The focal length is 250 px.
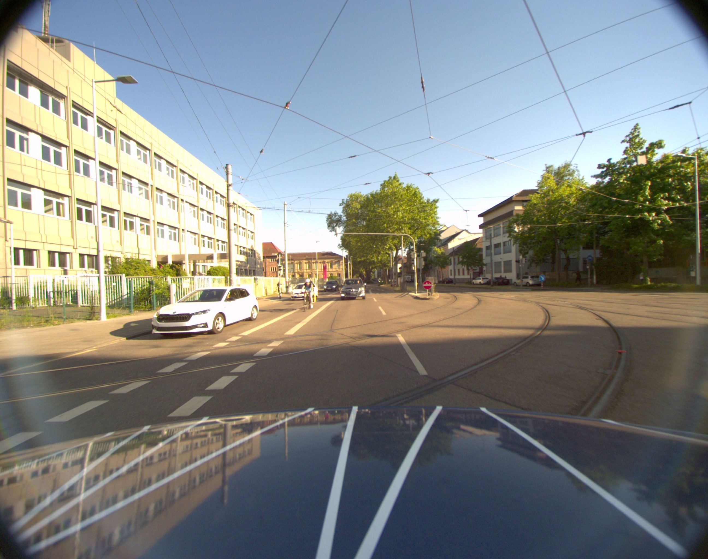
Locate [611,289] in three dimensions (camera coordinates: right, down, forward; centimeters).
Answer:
(2421, 66, 2348)

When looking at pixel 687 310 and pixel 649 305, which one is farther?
pixel 649 305

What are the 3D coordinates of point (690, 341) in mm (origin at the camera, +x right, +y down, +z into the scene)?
(8045, 1422, 5965)

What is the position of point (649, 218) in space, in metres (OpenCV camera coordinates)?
(23.57, -5.14, 19.95)

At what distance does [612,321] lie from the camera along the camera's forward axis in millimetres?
8718

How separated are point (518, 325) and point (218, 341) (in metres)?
9.44

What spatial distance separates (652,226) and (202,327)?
32.2 meters

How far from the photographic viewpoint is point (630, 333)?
6.97 metres

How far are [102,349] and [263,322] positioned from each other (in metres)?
4.63

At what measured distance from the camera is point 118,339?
7.42 metres

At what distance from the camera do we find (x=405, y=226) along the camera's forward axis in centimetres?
2896

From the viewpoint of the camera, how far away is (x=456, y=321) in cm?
968

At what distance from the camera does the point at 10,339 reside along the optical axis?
7.89 m

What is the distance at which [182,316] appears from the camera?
689 cm

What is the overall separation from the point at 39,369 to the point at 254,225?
6558 centimetres

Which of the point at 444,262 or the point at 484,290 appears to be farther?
the point at 444,262

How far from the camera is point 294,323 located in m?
9.79

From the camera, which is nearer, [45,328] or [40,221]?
[45,328]

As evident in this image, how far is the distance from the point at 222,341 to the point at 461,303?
44.4ft

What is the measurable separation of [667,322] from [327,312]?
12.4 metres

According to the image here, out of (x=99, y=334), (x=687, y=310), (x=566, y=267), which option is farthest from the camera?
(x=566, y=267)

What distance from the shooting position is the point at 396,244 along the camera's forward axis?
111ft

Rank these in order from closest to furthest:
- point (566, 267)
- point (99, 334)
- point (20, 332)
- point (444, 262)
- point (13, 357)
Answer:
point (13, 357)
point (99, 334)
point (20, 332)
point (566, 267)
point (444, 262)
